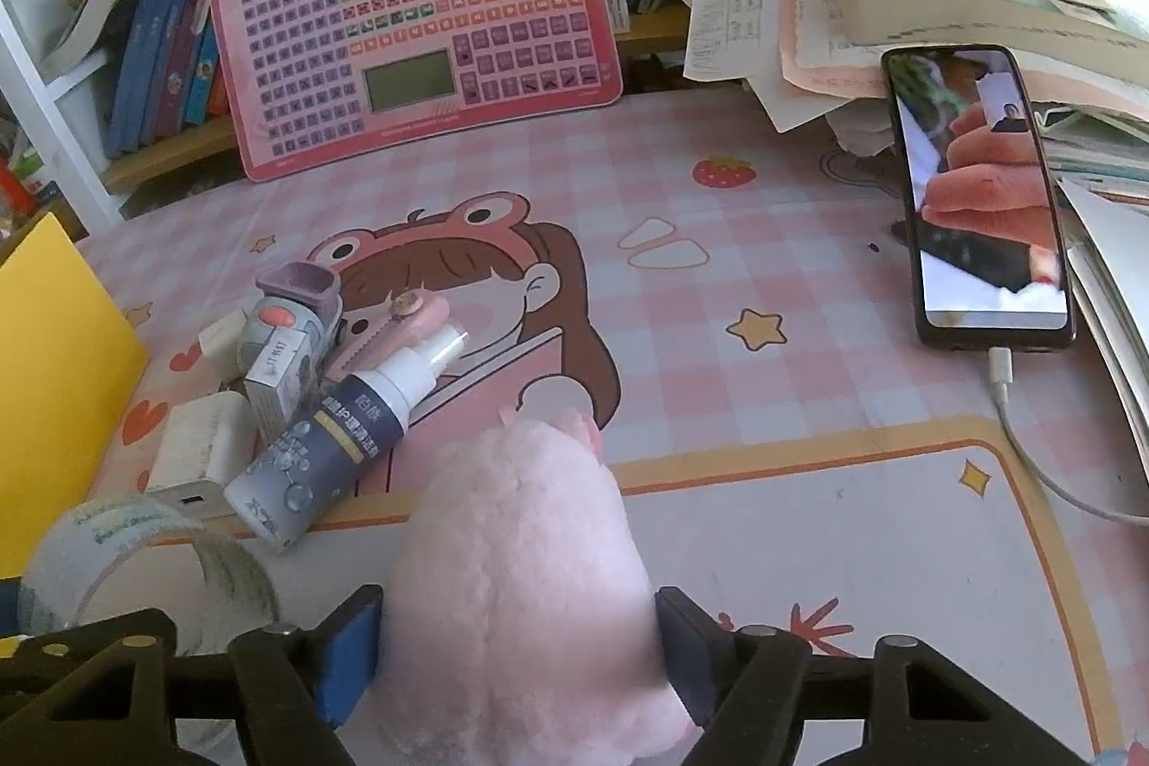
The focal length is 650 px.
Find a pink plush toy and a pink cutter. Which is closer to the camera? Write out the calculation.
Pink plush toy: pixel (521, 659), depth ≈ 11.4 cm
Pink cutter: pixel (420, 311), depth ≈ 29.3 cm
Compare the depths: 11.4 < 29.3
Closer to the camera: pink plush toy
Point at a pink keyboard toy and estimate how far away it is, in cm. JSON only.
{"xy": [434, 6], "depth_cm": 40.3}
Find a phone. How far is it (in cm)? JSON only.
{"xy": [987, 253], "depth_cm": 21.2}
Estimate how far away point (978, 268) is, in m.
0.21
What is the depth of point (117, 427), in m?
0.33
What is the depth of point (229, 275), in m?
0.40
